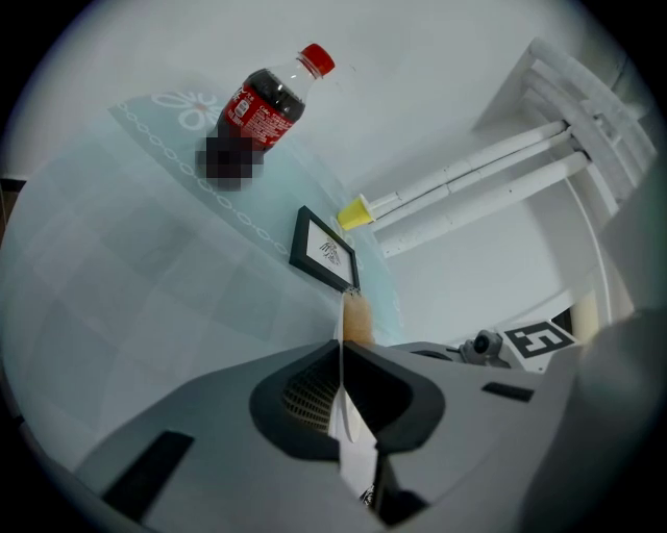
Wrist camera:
How much distance lies between the plate at <341, 344> and pixel <470, 243>, point to point?
[1] 0.41 meters
[2] 0.20 meters
[3] 0.85 meters
[4] 0.10 meters
-> [3] 0.85 meters
How much distance lies between pixel <464, 289> and pixel <458, 318>, point to point?
[1] 0.07 meters
[2] 0.15 meters
-> [2] 0.15 meters
How much distance lies between pixel <350, 157> and pixel <210, 224>, point to point?
[1] 0.78 meters
[2] 1.55 meters
[3] 0.39 meters
-> [1] 0.78 meters
How much distance lies between pixel <263, 204> and pixel <444, 299>, point to point?
[1] 0.51 meters
[2] 0.85 meters
[3] 1.42 meters
-> [2] 0.85 meters
From this vantage point, how far off is the plate at <341, 344>?
[1] 0.22 meters
[2] 0.11 meters
[3] 0.15 meters
[4] 0.32 meters
-> [2] 0.11 meters
Report the depth value at pixel <210, 224>.
[1] 0.12 meters
[2] 0.06 meters
[3] 0.24 meters
-> [1] 0.12 meters
Give me the range from the camera to pixel <263, 204>.
[1] 0.19 meters
[2] 0.08 meters
[3] 0.12 meters
-> [1] 0.19 meters
How far into the scene is pixel <470, 243>, counting from the camera?
[1] 0.38 meters
[2] 0.62 meters
[3] 0.15 meters
[4] 0.24 meters
-> [2] 0.62 meters
